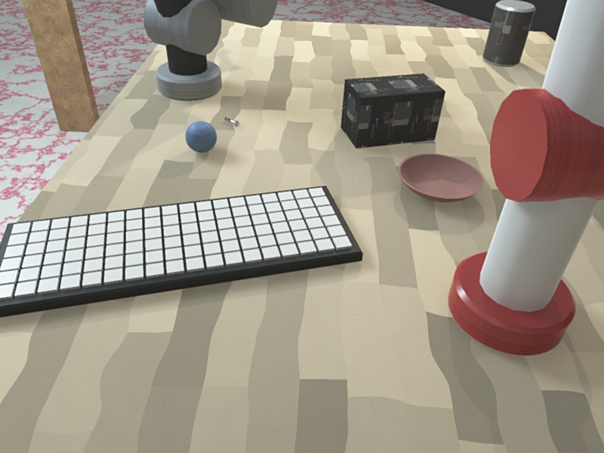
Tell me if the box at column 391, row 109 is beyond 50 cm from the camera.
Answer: Yes.
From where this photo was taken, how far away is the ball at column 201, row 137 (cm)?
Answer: 66.2 cm.
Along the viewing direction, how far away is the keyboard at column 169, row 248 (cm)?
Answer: 50.7 cm.
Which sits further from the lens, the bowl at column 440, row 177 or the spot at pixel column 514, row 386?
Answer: The bowl at column 440, row 177.
